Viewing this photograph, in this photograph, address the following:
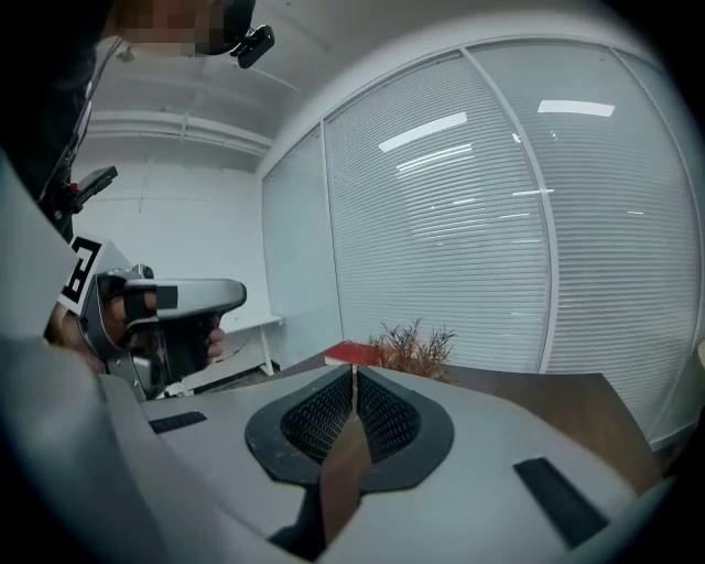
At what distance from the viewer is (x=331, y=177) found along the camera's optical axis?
96.8 cm

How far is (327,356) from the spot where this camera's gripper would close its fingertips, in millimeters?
607

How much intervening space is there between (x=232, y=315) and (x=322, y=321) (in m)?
1.003

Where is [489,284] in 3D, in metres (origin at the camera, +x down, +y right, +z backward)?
(0.014, 0.528, -0.535)

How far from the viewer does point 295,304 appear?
133.9 centimetres

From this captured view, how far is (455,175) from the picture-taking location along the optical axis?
55.4 centimetres

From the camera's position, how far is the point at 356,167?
0.849 meters

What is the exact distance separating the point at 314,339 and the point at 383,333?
24.70 inches

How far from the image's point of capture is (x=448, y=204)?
0.595 metres

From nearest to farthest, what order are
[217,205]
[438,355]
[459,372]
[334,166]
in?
[438,355] → [459,372] → [334,166] → [217,205]

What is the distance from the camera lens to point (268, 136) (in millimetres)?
1406

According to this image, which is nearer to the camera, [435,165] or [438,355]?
[438,355]

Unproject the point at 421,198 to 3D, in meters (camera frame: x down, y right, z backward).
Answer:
(-0.366, 0.304, -0.663)

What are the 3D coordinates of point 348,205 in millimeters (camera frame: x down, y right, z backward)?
(-440, -24, -912)

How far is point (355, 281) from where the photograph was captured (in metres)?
0.942

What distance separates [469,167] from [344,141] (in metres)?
0.772

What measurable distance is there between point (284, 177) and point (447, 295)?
154.7 centimetres

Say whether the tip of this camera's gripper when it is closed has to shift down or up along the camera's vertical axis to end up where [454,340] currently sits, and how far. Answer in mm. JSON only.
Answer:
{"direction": "down", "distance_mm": 209}

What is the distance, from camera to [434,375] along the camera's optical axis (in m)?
0.305

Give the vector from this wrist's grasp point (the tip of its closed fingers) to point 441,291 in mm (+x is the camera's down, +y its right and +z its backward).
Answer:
(-10, 385, -554)

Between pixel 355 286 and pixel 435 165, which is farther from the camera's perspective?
pixel 355 286

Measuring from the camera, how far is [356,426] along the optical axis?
342 millimetres

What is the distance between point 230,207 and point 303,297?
4.207 feet

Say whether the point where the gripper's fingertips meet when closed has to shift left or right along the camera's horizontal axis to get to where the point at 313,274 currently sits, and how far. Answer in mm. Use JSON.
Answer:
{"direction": "left", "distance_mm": 271}

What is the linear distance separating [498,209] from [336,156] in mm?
954

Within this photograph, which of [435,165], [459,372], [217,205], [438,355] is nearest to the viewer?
[438,355]

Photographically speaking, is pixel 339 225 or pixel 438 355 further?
pixel 339 225
